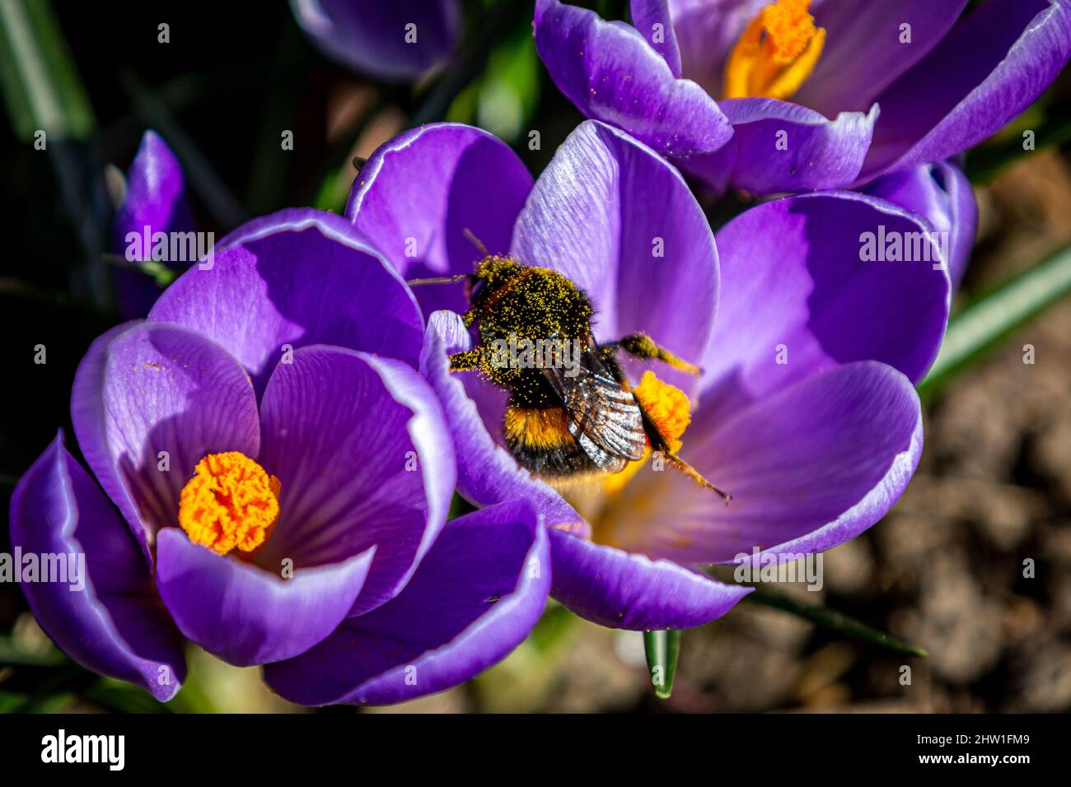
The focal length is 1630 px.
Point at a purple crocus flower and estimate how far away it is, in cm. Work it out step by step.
Position in the image: (671, 284)
Endpoints: (367, 164), (903, 485)
Apparent size = √((903 - 367)² + (485 - 164)²) = 625 px
Physical size ≈ 5.5 cm
Depth = focal length · physical size / apparent size = 1630 · 5.5 / 625 = 14.3 cm
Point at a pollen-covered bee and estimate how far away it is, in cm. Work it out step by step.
Position in the image: (557, 371)
Endpoints: (467, 234), (727, 500)
Apparent size = √((727 - 467)² + (500 - 234)²) = 372 px
Physical size ≈ 3.1 cm
Depth = focal length · physical size / apparent size = 1630 · 3.1 / 372 = 13.6 cm
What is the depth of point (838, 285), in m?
0.148
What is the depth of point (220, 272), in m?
0.132
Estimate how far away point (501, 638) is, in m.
0.122
